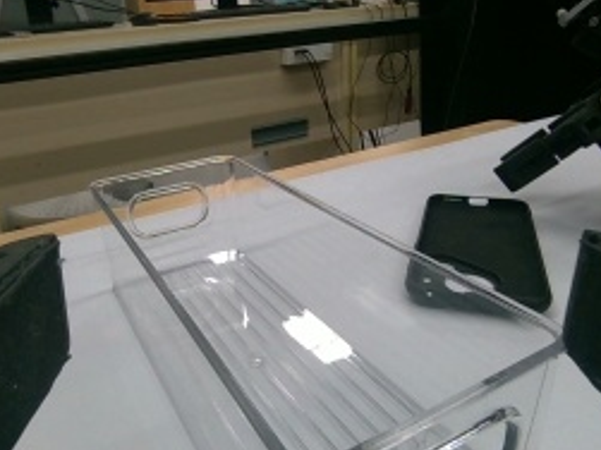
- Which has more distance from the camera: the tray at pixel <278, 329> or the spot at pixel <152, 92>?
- The spot at pixel <152, 92>.
